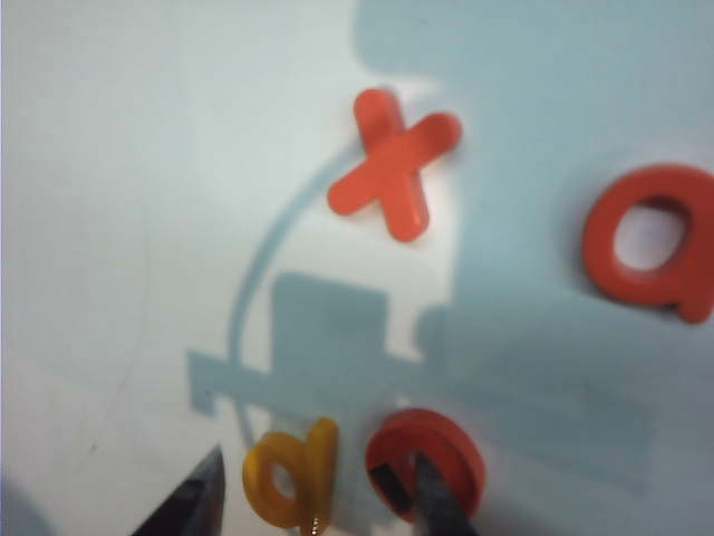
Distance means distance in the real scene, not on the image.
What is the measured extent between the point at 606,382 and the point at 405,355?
1.47 inches

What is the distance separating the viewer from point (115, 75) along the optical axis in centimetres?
11.8

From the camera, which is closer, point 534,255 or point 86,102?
point 534,255

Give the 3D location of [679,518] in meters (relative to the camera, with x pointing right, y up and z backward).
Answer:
(0.056, -0.045, -0.090)

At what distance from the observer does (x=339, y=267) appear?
107 millimetres

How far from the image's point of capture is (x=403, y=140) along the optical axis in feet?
0.293

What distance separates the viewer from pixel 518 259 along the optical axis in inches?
3.57

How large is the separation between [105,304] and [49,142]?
0.045m

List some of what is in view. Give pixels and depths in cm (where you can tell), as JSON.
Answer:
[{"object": "red-orange cross-shaped letter", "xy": [393, 164], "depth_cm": 9.1}, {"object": "yellow letter", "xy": [292, 475], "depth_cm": 12.2}, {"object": "ring letter", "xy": [441, 448]}]

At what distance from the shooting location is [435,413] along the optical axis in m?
0.106

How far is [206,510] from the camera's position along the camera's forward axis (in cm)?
8.7

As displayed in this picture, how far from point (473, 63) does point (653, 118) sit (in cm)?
2.9

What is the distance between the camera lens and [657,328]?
84 millimetres

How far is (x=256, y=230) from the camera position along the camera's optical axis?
0.113 metres

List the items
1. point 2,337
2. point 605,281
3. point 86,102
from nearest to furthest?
1. point 605,281
2. point 86,102
3. point 2,337

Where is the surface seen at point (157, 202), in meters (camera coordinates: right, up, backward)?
(-0.050, 0.015, -0.123)

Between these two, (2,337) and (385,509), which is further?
(2,337)

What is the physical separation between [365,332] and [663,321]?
2.15 inches
